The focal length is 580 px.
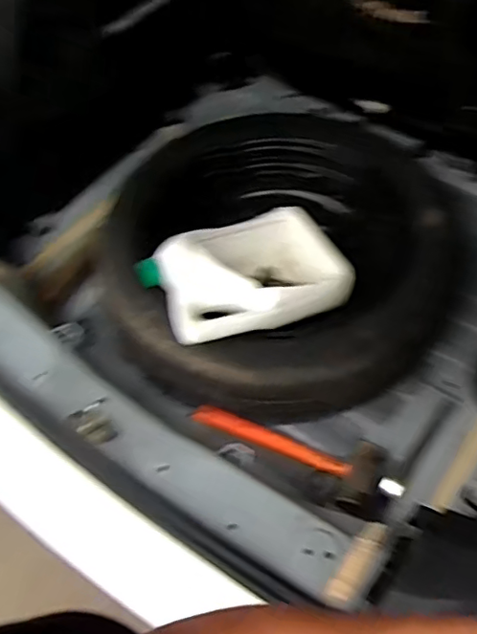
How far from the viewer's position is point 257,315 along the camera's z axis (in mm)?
930

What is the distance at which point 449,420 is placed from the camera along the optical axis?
3.193 ft

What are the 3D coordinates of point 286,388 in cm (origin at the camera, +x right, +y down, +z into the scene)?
(7.8, 11.6, 93.5)

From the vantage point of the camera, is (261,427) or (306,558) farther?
(261,427)

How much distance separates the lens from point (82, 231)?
1.189 metres

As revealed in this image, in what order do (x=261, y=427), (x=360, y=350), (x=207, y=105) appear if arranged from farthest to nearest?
(x=207, y=105)
(x=261, y=427)
(x=360, y=350)

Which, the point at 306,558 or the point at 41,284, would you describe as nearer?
the point at 306,558

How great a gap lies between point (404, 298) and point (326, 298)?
0.419 feet

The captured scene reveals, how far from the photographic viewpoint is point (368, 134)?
130.0 centimetres

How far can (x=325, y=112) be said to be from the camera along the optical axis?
138.7cm

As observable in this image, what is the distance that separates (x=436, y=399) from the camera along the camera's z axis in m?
1.006

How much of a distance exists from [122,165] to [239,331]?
1.956 ft

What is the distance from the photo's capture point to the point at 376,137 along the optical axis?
1296 mm

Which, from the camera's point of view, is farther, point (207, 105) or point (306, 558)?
point (207, 105)

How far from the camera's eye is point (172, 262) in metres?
0.950

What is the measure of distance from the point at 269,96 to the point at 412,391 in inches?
32.11

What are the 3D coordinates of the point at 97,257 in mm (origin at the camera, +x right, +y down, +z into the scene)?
(-270, -113, 1134)

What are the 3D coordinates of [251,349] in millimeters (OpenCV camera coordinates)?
(21, 53, 940)

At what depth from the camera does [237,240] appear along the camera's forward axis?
3.398 ft

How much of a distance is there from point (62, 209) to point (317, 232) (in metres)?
0.554

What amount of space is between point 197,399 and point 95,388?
0.596 feet

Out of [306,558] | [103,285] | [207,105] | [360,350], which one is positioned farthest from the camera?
[207,105]

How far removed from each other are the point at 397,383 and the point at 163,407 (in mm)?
418
